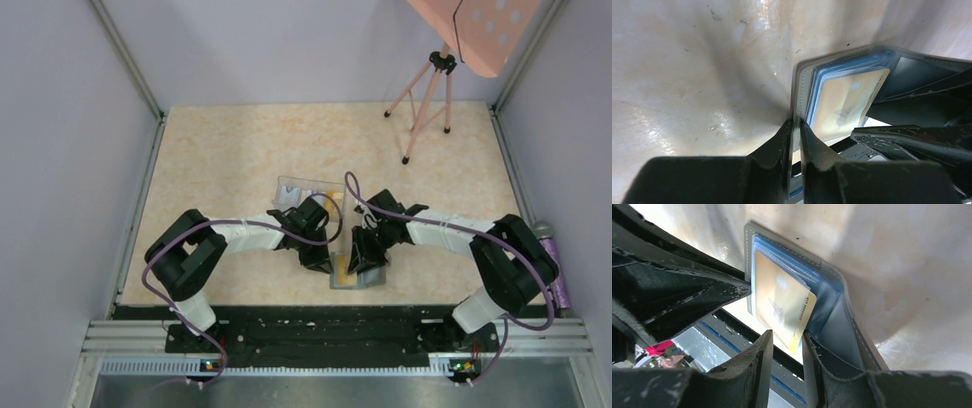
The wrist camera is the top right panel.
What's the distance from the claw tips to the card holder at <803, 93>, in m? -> 0.032 m
